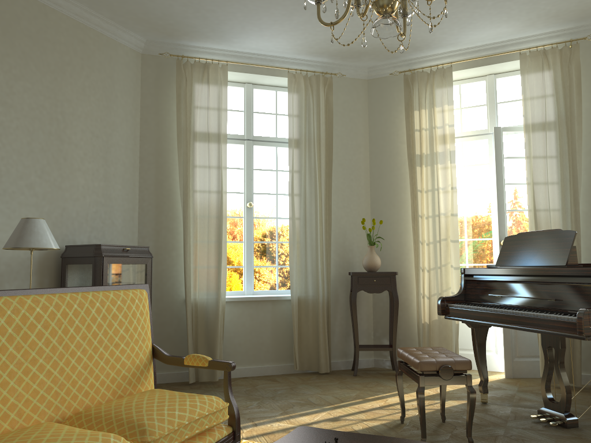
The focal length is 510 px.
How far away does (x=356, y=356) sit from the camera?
5578 millimetres

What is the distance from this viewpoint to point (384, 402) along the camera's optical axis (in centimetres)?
445

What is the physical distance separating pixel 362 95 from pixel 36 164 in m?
3.76

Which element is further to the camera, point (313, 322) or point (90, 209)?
point (313, 322)

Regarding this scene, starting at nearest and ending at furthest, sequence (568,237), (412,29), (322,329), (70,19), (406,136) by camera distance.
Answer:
(568,237), (70,19), (412,29), (322,329), (406,136)

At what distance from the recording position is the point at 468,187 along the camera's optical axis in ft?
19.7

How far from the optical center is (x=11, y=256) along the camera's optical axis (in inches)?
161

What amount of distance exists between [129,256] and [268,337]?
6.31 feet

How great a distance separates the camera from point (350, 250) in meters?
6.07

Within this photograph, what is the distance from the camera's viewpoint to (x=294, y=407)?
4.31 m

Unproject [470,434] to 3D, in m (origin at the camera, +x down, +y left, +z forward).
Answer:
(1.39, -1.14, 3.34)

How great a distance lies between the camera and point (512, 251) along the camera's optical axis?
13.4ft

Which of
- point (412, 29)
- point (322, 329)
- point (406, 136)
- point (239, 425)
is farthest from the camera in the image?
point (406, 136)

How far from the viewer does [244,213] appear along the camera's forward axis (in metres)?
6.02

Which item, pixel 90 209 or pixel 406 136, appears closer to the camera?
pixel 90 209

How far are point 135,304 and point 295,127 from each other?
11.9ft

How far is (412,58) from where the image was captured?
5989 millimetres

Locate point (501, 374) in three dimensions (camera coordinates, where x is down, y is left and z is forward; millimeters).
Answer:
(1660, -2235, 5543)

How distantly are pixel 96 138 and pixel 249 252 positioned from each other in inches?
82.5

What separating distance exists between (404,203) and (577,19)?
2527 mm

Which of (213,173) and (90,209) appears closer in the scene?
(90,209)

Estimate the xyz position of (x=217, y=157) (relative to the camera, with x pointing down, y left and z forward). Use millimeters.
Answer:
(-680, 834, 5461)

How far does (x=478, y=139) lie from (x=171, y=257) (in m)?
3.74
